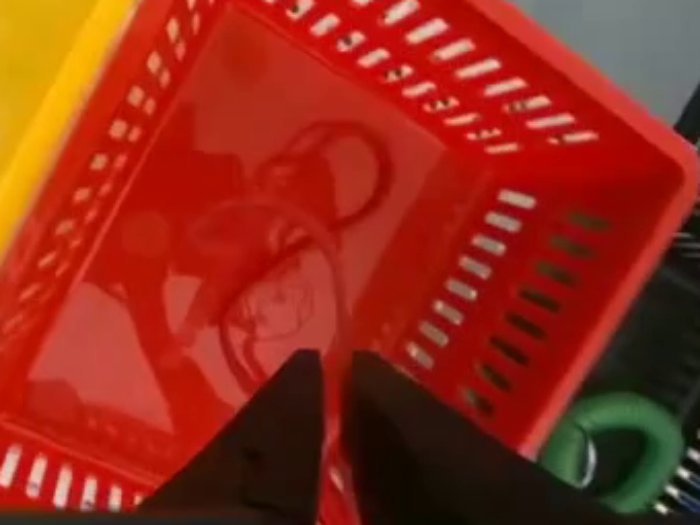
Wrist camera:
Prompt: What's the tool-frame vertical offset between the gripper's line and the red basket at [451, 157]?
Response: up by 1.8 cm

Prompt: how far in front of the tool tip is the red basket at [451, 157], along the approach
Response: about 8.6 cm

